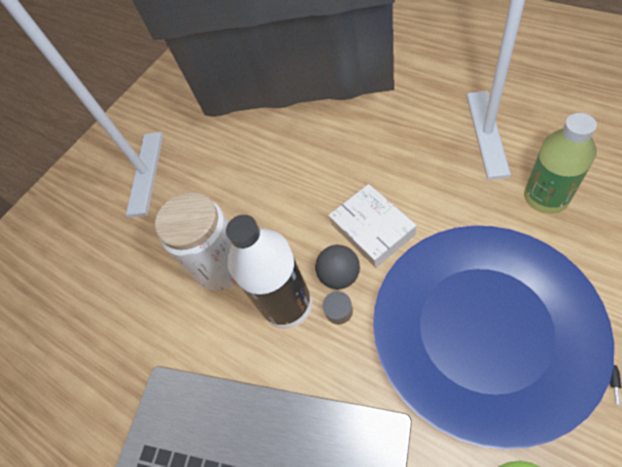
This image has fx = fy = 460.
> Would you say the box at (372, 225) sits under 100 centimeters away from the camera?
Yes.
> Is the spot at (196, 155) nearer the camera than the ball at (337, 267) is?
No.
> What's the spatial distance between the bottle at (562, 165) and the ball at (337, 267) (cm)?
28.0
> What's the camera-distance offset of the spot at (250, 139) beyond the spot at (218, 449) (cm)?
23.7
